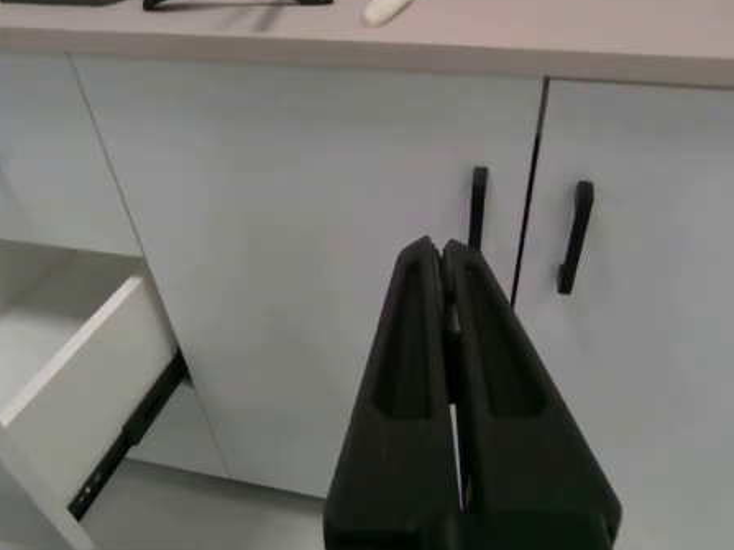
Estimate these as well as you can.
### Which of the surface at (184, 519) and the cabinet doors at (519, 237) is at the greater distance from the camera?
The more distant is the surface at (184, 519).

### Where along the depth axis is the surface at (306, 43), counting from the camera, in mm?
Looks like 385 millimetres.

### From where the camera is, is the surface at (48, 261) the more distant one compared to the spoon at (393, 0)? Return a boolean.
True

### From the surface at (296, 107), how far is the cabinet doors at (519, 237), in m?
roughly 0.217 metres

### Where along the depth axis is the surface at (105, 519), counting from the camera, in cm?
It's roughly 91.3 centimetres from the lens.

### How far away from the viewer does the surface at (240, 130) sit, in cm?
Approximately 45.7 centimetres.

